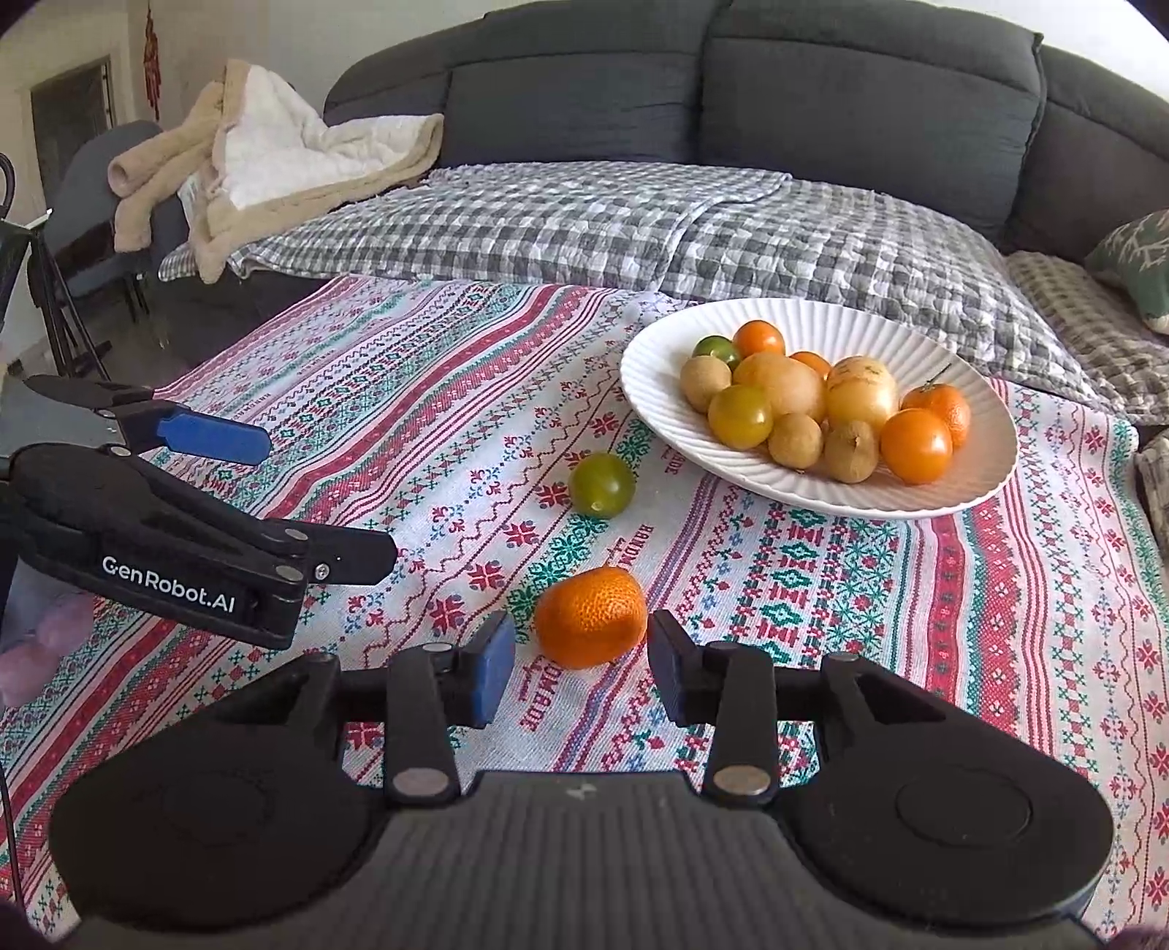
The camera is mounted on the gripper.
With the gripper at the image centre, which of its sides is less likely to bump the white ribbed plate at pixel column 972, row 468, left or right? left
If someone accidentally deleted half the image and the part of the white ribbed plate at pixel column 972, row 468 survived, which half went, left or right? left
